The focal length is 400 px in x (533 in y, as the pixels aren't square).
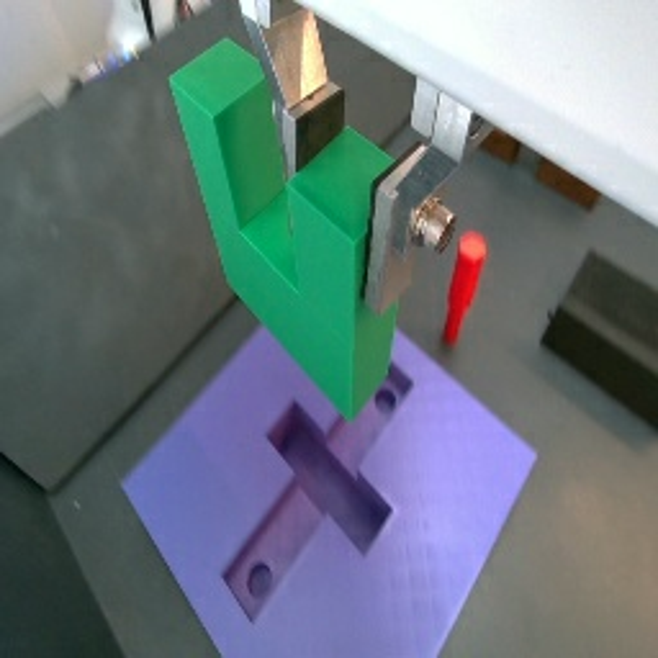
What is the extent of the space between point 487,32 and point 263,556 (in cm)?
29.8

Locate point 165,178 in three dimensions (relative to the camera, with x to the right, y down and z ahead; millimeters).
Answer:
(-158, -117, 408)

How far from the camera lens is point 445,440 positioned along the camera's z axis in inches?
12.35

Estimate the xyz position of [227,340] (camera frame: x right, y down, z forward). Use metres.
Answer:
(-0.101, 0.007, 0.434)

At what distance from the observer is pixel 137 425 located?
397mm

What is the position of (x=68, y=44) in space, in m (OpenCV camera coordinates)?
(-0.452, -0.384, 0.711)

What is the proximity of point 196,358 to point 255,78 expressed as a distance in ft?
0.978

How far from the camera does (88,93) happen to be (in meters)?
0.370

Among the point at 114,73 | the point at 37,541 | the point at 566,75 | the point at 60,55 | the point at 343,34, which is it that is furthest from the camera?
the point at 60,55

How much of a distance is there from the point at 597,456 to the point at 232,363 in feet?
1.082

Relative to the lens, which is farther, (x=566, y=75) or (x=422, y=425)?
(x=422, y=425)

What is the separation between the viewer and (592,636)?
11.68 inches

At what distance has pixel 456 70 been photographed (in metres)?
0.073

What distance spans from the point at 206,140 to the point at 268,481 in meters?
0.203

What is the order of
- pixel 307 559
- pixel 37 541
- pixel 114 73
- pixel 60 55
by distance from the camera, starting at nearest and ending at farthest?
pixel 307 559, pixel 37 541, pixel 114 73, pixel 60 55

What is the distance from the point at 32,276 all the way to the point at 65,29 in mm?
536

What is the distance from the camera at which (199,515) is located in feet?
0.986

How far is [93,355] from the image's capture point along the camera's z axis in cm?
38.0

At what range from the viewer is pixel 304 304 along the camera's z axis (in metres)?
0.176

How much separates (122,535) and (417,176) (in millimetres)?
354

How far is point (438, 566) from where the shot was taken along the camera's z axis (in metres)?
0.275

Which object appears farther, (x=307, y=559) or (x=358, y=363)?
(x=307, y=559)

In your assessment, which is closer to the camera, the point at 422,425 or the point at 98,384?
the point at 422,425
